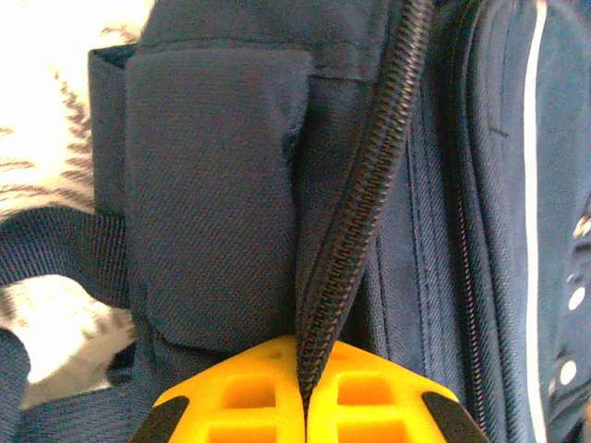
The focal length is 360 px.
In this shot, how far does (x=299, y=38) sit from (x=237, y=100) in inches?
0.77

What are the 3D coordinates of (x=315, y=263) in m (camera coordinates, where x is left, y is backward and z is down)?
(-0.003, -0.074, 0.009)

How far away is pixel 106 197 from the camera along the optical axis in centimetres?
10.5

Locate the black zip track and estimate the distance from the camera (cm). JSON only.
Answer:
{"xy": [355, 231], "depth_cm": 6.8}

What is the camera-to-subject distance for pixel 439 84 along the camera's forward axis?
0.321 feet

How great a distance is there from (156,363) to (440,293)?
0.080 m

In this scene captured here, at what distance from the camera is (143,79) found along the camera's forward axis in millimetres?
84

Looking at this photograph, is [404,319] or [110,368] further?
[110,368]

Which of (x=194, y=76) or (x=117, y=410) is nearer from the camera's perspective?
(x=194, y=76)

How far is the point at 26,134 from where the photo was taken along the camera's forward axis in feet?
0.323

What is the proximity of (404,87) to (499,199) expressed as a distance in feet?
0.167

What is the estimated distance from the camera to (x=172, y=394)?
0.065m

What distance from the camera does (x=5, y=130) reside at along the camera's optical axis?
0.095 meters

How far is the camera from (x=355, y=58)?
0.244 ft

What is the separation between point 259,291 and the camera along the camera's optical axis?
0.085 m

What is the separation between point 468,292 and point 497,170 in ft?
0.112

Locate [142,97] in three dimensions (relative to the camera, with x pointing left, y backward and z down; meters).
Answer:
(0.037, -0.084, -0.029)
